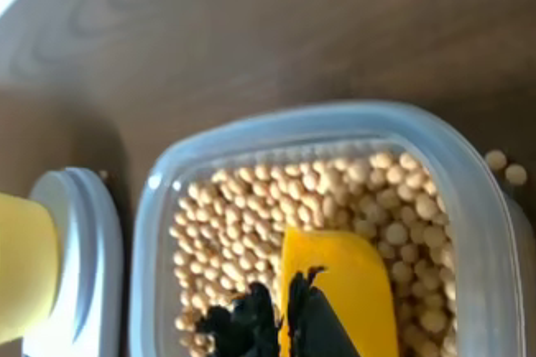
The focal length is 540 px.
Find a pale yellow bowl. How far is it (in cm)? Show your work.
Pixel: (10, 244)
Edges: (4, 343), (13, 197)
Apparent span = sqrt((13 - 4)**2 + (343 - 197)**2) = 146 px
True span ~ 10.1 cm
Depth = focal length * true span / apparent span = 540 * 10.1 / 146 = 37.4 cm
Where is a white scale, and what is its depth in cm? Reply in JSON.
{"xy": [71, 344], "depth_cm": 39.0}
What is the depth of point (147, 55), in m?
0.407
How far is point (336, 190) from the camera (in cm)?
18.3
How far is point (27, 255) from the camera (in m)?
0.366
